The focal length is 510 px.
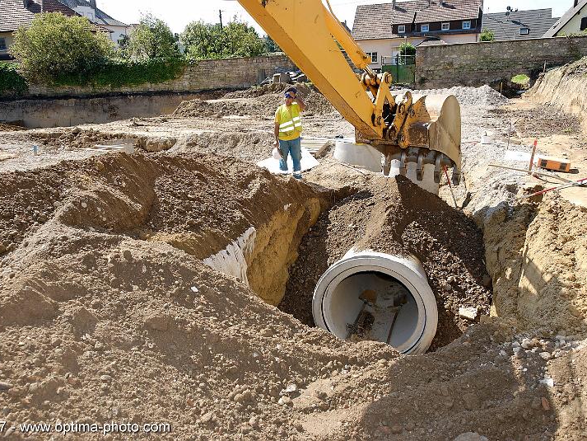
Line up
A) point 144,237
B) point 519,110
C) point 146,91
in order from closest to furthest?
1. point 144,237
2. point 519,110
3. point 146,91

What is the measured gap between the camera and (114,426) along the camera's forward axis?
121 inches

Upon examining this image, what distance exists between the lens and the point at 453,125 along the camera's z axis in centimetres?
711

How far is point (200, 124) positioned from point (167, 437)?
15035 millimetres

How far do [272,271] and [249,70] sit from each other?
20.1m

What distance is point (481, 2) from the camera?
112 feet

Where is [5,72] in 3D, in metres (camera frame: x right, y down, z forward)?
(-14.89, -7.62, 25.80)

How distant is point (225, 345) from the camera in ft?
13.1

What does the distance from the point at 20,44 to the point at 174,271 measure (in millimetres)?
25924

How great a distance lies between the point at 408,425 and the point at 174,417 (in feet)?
5.41

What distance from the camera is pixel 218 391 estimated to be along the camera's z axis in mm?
3652

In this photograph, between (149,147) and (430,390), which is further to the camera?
(149,147)

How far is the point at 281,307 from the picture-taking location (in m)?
7.41

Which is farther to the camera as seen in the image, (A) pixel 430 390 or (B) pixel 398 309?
(B) pixel 398 309

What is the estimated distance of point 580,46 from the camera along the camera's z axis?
2211 centimetres

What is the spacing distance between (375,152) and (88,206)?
5444mm

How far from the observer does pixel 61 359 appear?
331 cm

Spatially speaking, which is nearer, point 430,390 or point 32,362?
point 32,362

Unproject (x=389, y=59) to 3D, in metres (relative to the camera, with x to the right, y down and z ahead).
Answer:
(6.17, -10.38, 33.00)

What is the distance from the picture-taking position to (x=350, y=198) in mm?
8515

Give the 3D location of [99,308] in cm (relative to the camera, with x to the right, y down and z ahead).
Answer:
(-149, 68, 385)

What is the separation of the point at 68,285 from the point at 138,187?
2.48 m

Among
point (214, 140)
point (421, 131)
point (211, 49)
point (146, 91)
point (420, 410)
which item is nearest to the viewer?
point (420, 410)
